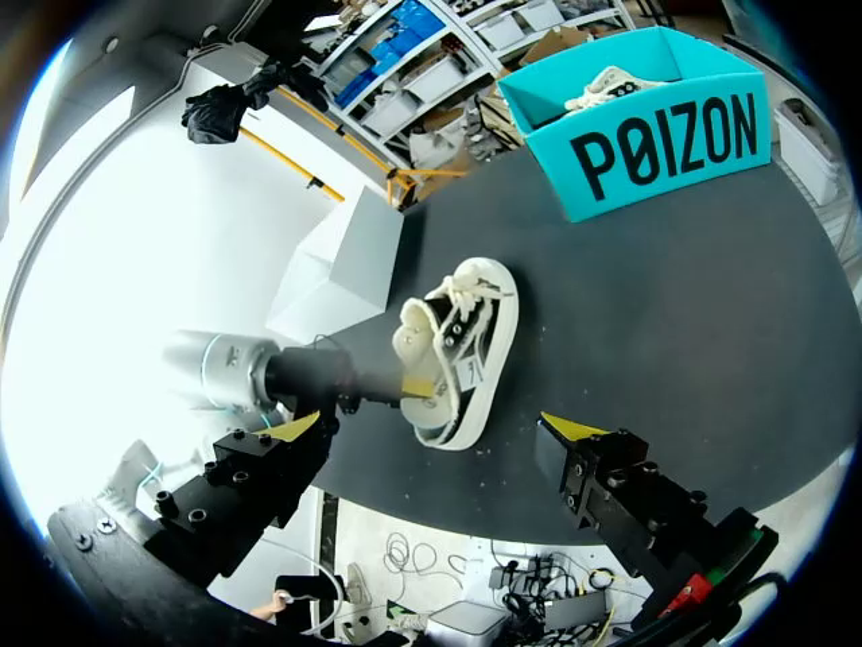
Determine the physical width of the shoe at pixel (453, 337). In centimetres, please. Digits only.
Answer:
12.9
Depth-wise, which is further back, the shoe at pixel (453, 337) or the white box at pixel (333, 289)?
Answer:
white box
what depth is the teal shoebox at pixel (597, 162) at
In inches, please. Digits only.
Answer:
10.2
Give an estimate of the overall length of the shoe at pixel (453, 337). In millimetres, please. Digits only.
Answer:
236
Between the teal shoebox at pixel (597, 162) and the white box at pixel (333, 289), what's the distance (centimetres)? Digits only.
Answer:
47.4
